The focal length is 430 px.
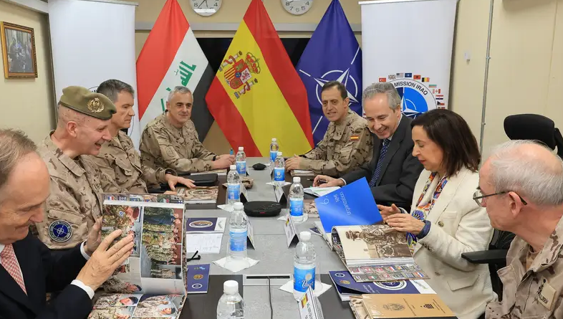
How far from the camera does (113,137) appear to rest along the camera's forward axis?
2.78 m

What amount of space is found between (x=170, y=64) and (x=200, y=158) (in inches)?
57.1

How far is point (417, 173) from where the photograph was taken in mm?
2588

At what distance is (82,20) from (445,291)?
4110mm

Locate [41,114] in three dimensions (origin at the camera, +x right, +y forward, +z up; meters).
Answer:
(-2.41, 4.15, 0.45)

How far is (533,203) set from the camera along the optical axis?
1309 mm

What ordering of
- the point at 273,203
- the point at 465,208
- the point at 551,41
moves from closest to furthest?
1. the point at 465,208
2. the point at 273,203
3. the point at 551,41

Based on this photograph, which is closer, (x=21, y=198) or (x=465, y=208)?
(x=21, y=198)

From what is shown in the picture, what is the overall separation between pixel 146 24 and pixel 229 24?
3.34 ft

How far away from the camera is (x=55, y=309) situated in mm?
1131

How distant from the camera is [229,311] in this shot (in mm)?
1201

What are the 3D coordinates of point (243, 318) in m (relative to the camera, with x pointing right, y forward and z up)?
(-0.10, 1.13, -0.42)

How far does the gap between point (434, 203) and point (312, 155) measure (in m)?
1.99

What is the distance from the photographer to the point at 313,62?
16.5 feet

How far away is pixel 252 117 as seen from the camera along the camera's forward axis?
496cm

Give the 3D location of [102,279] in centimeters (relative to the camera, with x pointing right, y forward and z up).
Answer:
(-54, 125, -36)

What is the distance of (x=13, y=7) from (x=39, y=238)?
302 centimetres

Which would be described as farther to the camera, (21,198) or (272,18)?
(272,18)

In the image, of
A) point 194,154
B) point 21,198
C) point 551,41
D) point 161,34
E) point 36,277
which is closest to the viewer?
point 21,198

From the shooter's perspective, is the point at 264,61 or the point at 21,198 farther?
the point at 264,61

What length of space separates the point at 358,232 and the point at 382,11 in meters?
3.38

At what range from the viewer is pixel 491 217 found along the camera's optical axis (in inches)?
55.6

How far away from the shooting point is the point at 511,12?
3439mm
